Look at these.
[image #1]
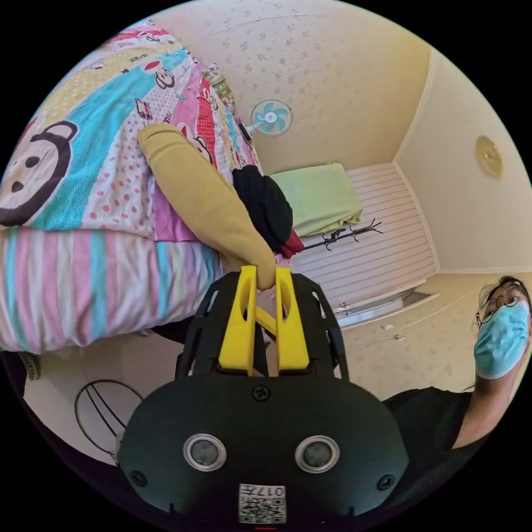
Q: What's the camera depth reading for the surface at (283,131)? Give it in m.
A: 1.27 meters
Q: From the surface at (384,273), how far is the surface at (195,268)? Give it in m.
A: 3.22 meters
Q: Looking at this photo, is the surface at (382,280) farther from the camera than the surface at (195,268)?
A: yes
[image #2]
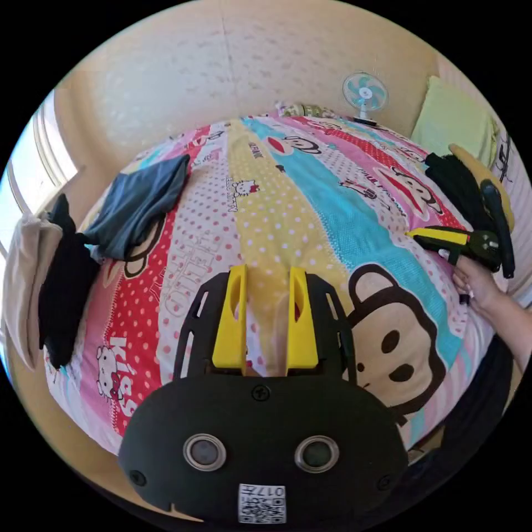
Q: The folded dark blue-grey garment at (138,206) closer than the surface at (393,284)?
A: no
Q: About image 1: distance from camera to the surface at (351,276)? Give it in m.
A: 2.66 meters
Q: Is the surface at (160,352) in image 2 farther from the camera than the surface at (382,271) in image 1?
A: no
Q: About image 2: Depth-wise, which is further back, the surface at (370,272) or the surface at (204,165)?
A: the surface at (204,165)
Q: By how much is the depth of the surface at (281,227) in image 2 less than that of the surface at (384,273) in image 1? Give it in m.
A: 2.26 meters
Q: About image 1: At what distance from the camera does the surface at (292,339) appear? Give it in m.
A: 0.07 meters
